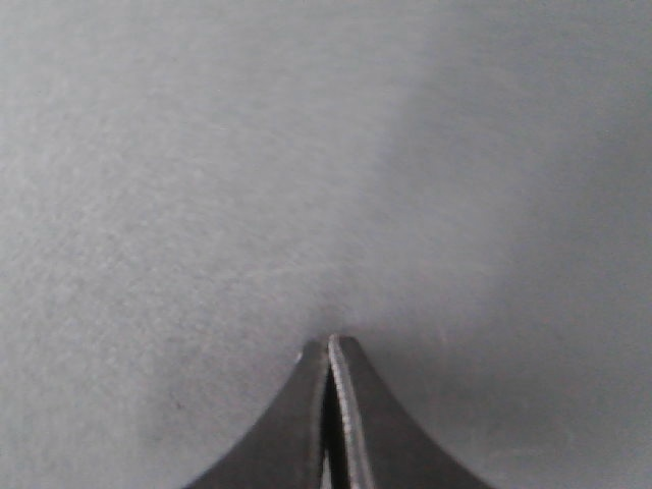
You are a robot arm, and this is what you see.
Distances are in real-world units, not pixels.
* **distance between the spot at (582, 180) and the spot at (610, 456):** 6.4 centimetres.
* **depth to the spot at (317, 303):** 11.2 centimetres.
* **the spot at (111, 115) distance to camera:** 10.8 centimetres.
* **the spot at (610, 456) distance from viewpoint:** 11.7 centimetres.
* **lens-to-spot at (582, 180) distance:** 11.8 centimetres.
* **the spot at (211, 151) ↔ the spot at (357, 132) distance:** 3.2 centimetres.
